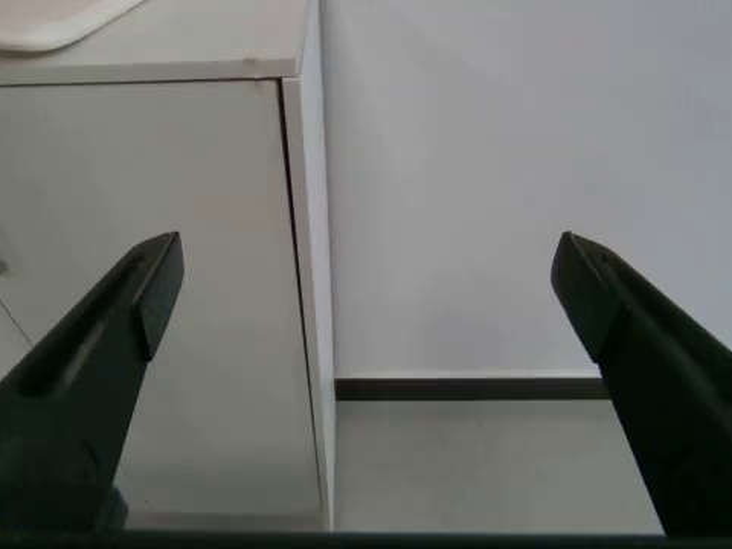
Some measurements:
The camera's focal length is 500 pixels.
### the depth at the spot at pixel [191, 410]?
49.2 cm

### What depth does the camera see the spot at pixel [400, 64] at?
51.8 cm

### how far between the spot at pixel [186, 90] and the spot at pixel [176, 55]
2.1 cm

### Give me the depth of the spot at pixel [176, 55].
28.3 cm

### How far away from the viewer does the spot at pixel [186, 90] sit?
28.6 cm

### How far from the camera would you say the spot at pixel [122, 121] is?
29.6 cm

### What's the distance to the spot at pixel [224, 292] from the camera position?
38.9 cm

